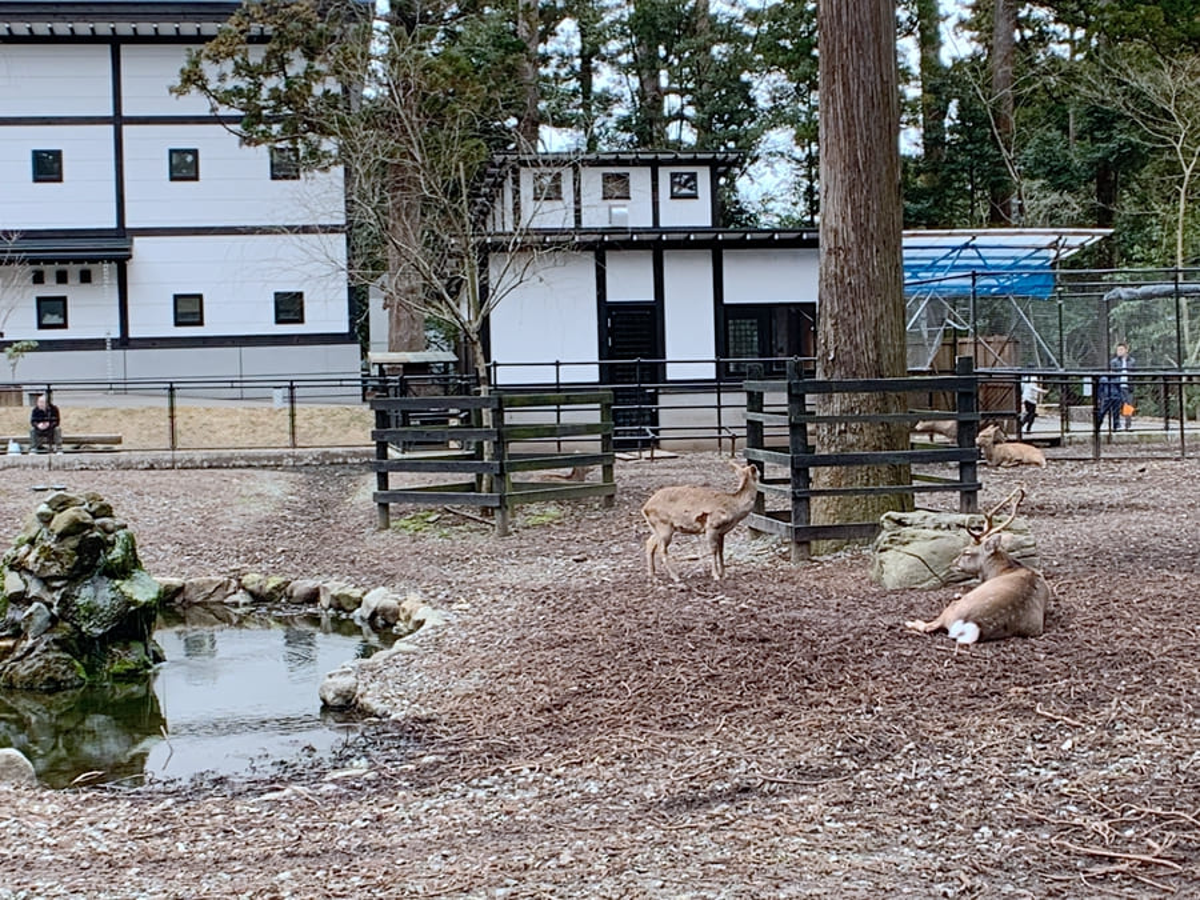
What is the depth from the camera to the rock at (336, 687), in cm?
857.0
